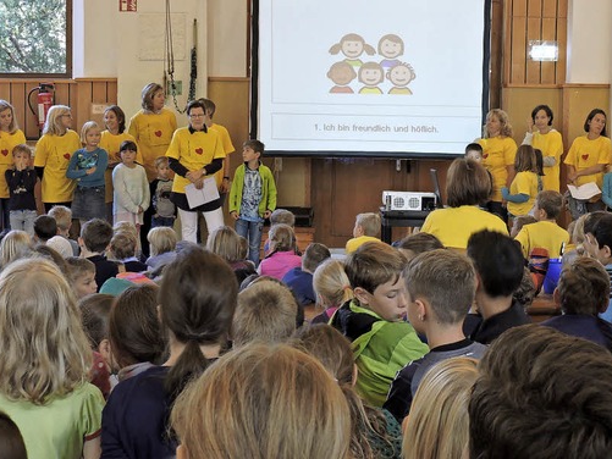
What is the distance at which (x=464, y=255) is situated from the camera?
316cm

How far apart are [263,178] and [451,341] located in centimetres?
656

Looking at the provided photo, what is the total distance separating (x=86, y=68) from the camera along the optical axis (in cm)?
1052

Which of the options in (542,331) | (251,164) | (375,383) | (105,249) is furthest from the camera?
(251,164)

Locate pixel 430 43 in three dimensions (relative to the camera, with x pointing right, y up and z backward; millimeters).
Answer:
(1236, 1848, -10370)

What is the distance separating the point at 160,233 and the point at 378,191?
16.5 feet

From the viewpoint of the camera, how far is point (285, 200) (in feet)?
35.0

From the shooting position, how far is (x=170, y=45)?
10265 mm

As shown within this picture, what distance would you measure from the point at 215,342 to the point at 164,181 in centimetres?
735

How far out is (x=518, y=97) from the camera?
10477 mm

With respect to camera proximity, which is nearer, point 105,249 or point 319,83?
point 105,249

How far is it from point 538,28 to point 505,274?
761cm

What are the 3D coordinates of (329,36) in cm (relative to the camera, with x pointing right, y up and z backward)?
(23, 191, -1033)

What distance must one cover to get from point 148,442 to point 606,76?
8964 millimetres

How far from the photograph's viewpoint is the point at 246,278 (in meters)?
4.64

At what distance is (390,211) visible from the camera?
9.43m

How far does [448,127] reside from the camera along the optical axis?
408 inches

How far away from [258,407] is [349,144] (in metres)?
9.28

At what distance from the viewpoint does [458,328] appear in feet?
9.55

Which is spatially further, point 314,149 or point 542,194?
point 314,149

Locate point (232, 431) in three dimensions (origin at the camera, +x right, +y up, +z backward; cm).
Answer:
(-8, -23, -121)

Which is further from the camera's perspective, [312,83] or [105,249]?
[312,83]

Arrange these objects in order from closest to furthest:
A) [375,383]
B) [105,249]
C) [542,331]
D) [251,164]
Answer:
[542,331]
[375,383]
[105,249]
[251,164]
